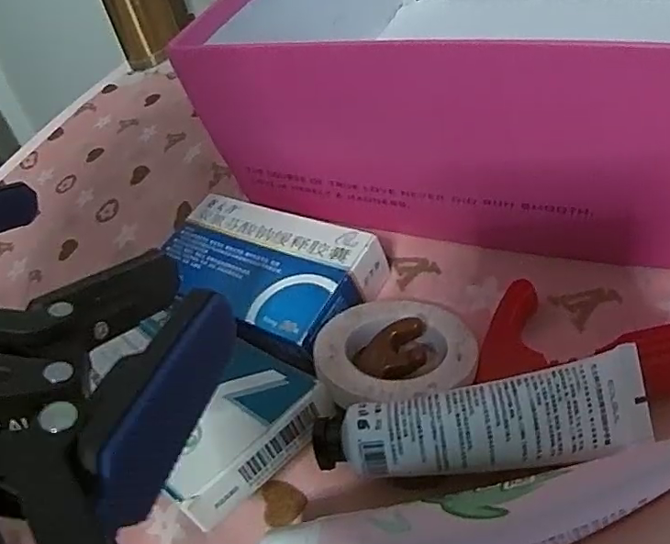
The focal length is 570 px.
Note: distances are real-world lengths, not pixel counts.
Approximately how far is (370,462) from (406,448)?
0.039 ft

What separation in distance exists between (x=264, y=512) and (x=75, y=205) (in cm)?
27.2

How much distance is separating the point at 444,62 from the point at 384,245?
0.11 m

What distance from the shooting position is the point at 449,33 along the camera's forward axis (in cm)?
36.9

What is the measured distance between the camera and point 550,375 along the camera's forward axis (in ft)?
0.55

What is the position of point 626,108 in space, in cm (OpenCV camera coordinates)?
(8.8, -4.8, 15.0)

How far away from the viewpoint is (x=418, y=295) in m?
0.24

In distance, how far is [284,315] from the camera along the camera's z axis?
0.23 meters

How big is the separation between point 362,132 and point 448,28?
0.21 m

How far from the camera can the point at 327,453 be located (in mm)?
177

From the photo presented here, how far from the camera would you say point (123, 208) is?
1.170ft

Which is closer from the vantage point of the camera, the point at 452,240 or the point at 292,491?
the point at 292,491

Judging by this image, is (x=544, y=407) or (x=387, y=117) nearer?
(x=544, y=407)

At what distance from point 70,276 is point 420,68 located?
0.837 feet

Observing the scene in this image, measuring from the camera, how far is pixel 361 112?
210 millimetres

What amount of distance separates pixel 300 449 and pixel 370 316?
0.197 feet

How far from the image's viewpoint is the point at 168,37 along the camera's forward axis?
528 millimetres

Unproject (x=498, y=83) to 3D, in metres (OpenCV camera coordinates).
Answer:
(0.051, -0.060, 0.166)

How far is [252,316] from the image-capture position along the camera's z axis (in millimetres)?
233

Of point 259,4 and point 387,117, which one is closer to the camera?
point 387,117

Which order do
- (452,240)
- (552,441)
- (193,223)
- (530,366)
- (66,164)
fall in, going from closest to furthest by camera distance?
(552,441)
(530,366)
(452,240)
(193,223)
(66,164)

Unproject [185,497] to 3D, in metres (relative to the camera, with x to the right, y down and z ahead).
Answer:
(-0.050, 0.074, 0.168)

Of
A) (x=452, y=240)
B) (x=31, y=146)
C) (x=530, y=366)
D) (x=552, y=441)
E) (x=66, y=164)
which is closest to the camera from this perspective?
(x=552, y=441)
